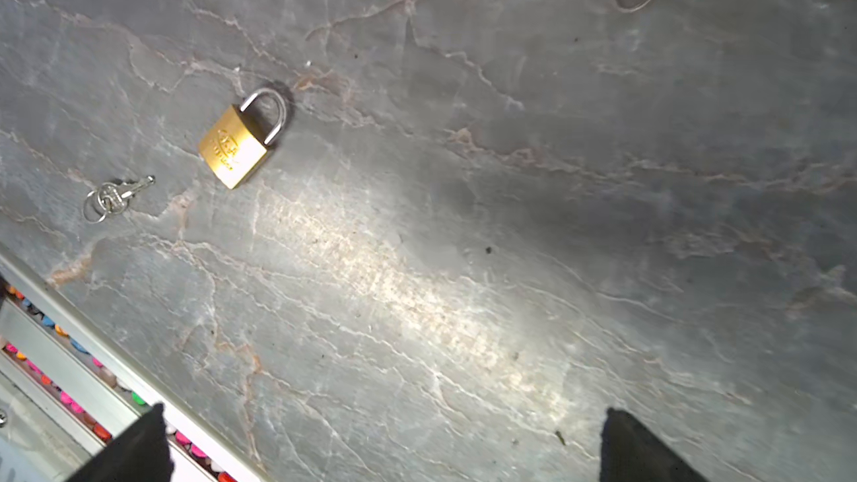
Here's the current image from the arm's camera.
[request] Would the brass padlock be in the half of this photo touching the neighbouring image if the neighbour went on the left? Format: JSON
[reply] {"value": "yes"}
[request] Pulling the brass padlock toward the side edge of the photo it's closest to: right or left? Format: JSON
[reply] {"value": "left"}
